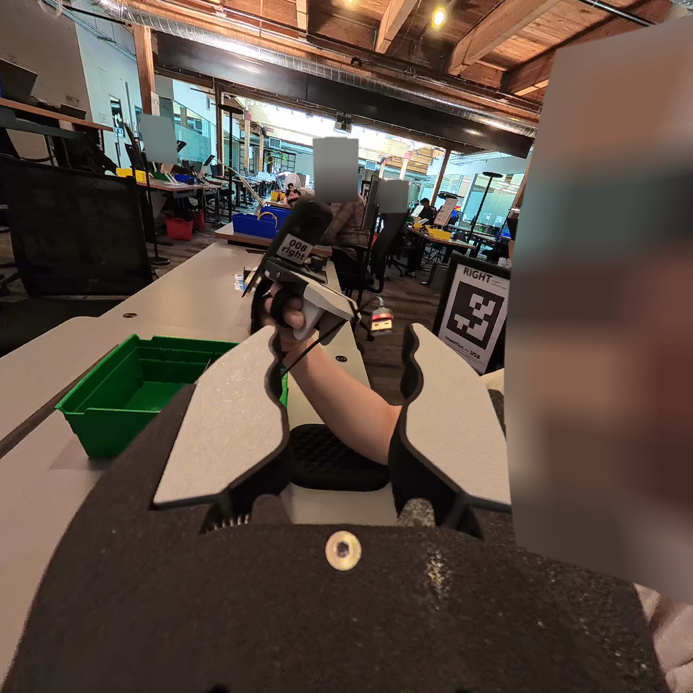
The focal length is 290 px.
> Tell me the distance from the viewpoint to the point at (x=176, y=186).
Depth: 3.801 m.
> Which one's nearer, the point at (x=40, y=550) or the pale table seen at (x=180, y=300)?
The point at (x=40, y=550) is closest.
> From the camera, how far is the green bin seen at (x=123, y=389)?
0.513 m or so.
> What's the z-distance of the point at (x=177, y=475) from the camera?
The point at (x=177, y=475) sits about 0.064 m away.
> Q: distance between the green bin seen at (x=123, y=389) and the point at (x=97, y=207)?
The distance is about 1.288 m.
> farther from camera: the point at (x=97, y=207) than the point at (x=397, y=22)?
no
> Work out how far the point at (x=120, y=381) is from the camera's viewpoint.
About 0.501 m.
